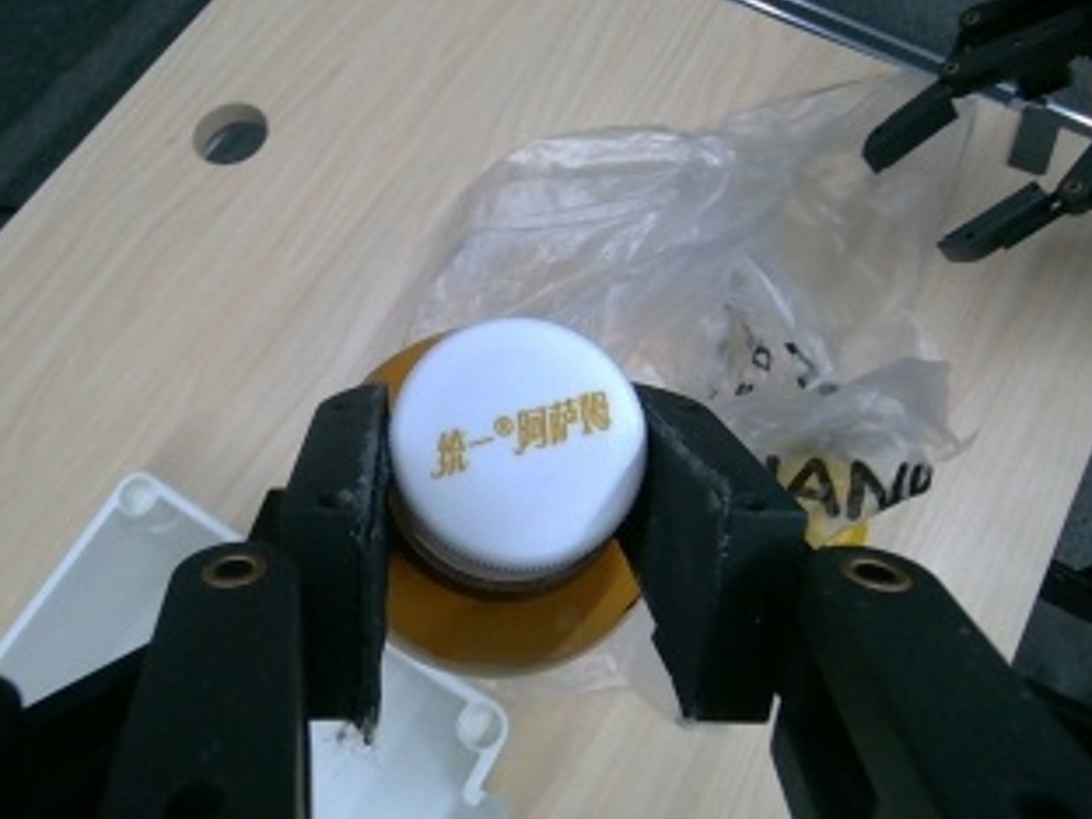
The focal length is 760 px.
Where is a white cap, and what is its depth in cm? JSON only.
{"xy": [516, 421], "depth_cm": 9.2}
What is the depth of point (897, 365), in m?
0.33
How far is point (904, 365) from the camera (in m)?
0.33
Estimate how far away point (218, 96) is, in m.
0.50
